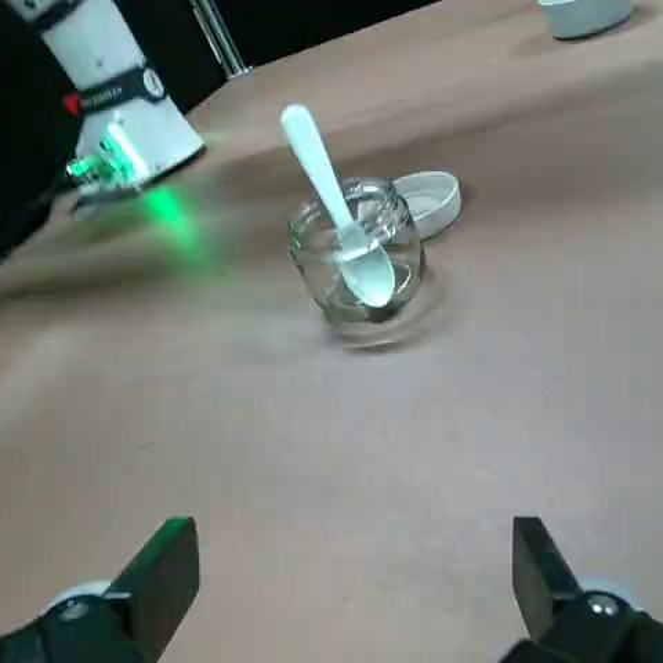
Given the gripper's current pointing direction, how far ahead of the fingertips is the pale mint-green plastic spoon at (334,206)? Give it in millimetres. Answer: 190 mm
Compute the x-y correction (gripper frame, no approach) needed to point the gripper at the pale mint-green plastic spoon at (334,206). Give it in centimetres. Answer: 2.5 cm to the left; 11.2 cm up
